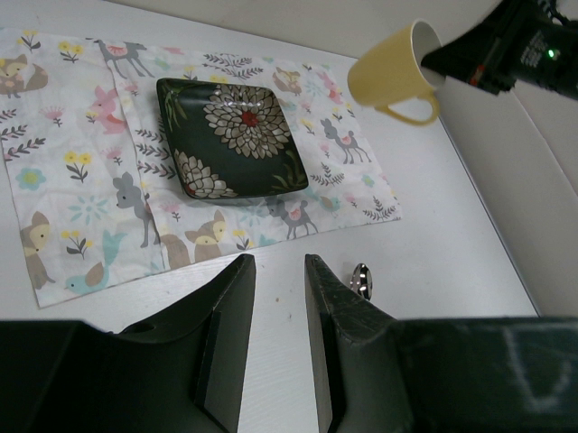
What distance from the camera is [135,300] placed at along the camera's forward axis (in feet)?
1.22

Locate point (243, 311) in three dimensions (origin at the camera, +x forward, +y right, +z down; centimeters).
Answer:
(11.6, -1.6, 3.0)

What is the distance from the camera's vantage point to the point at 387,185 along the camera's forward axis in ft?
2.14

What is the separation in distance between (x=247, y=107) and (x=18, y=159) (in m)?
0.31

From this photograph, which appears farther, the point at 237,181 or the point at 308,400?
the point at 237,181

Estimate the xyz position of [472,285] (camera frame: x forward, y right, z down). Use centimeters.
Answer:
(64.8, 33.5, 11.8)

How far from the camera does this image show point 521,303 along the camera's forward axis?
2.293 feet

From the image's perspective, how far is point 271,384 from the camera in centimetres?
40.3

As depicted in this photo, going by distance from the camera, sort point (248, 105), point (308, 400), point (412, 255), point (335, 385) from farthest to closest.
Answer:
point (412, 255)
point (248, 105)
point (308, 400)
point (335, 385)

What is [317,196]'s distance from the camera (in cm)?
55.6

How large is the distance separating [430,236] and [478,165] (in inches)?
12.56

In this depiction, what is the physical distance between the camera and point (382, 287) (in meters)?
0.54

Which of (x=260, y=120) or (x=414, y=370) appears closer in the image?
(x=414, y=370)

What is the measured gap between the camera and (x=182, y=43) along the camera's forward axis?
557mm

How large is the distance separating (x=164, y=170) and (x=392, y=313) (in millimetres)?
383

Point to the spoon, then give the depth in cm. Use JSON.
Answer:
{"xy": [362, 278], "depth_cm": 49.9}

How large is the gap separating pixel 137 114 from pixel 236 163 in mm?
143

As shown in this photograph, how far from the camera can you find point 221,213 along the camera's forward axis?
0.46 m
